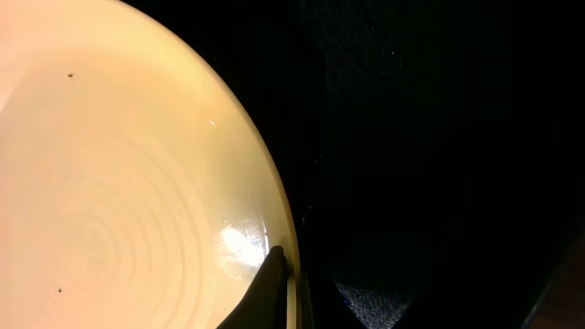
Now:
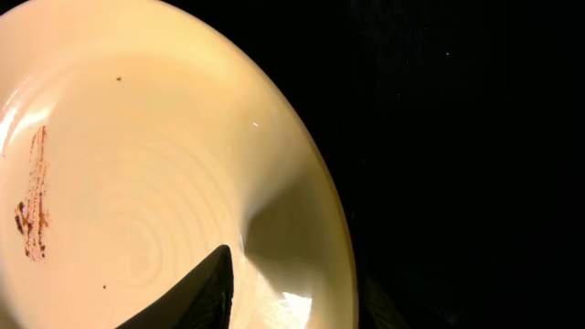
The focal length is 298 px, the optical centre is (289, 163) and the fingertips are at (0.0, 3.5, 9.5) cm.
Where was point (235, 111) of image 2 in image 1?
[196, 115]
